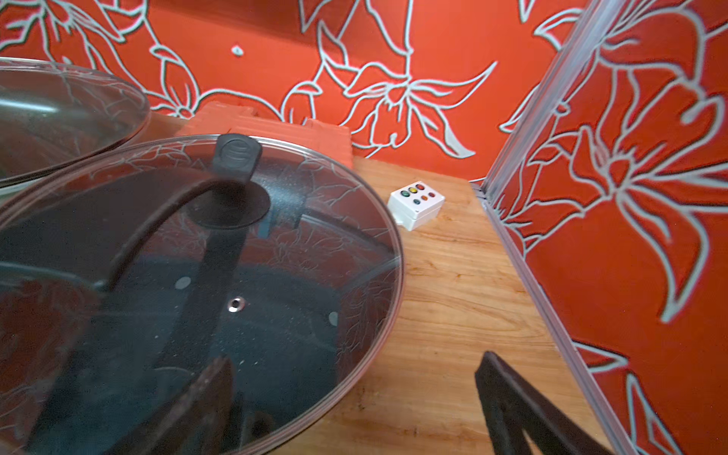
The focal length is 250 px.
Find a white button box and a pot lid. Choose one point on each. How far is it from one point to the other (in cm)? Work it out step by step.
White button box: at (415, 203), depth ~ 40.5 cm
Pot lid: at (72, 111), depth ~ 36.0 cm
Offset in the image plane ~ 51.1 cm
Depth offset = 40.5 - 36.0 = 4.5 cm
Straight-line distance = sqrt(offset in the image plane**2 + depth offset**2) = sqrt(51.1**2 + 4.5**2) = 51.3 cm
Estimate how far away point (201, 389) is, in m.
0.08
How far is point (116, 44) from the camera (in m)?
0.47
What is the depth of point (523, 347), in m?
0.30
